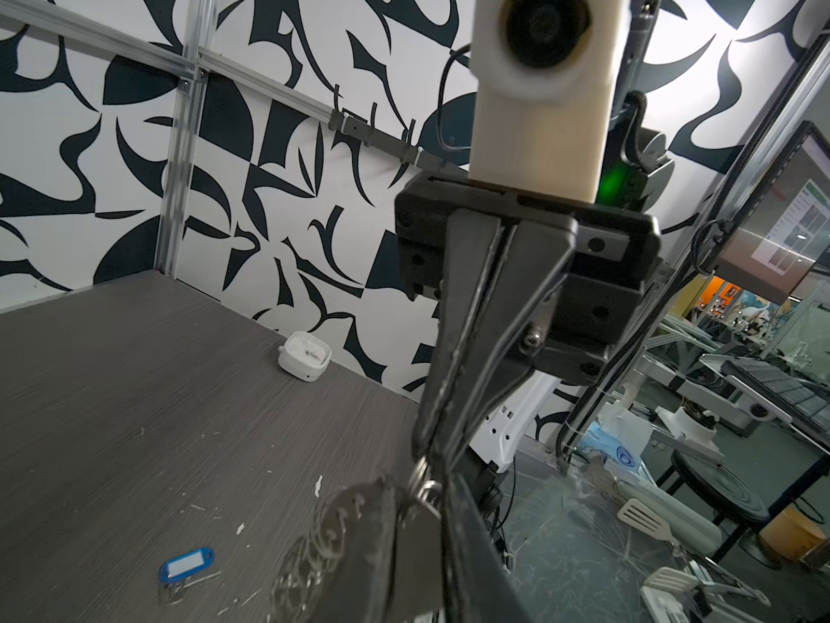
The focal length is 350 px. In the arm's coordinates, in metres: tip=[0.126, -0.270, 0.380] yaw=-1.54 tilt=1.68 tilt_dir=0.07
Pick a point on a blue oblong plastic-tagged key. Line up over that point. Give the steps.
Blue oblong plastic-tagged key: at (191, 563)
Going straight down, the gripper lands at: (413, 499)
Error right in the image: about -0.113 m
Error up in the image: about 0.189 m (measured parallel to the ground, though from here the point appears below the landing spot)
Image right, in the arm's axes = (cos(yaw), sin(yaw)) = (cos(-1.54), sin(-1.54)) = (0.031, -1.000)
Image up, in the arm's axes = (-sin(yaw), cos(yaw)) = (1.000, 0.031)
Move = error right * image right + error up * image up = -0.113 * (0.031, -1.000) + 0.189 * (1.000, 0.031) = (0.185, 0.119) m
New position = tip + move = (0.126, -0.270) + (0.185, 0.119) = (0.311, -0.151) m
Length of the move = sqrt(0.185^2 + 0.119^2) = 0.220 m
Lined up before moving (within 0.02 m)? 0.220 >= 0.02, so no
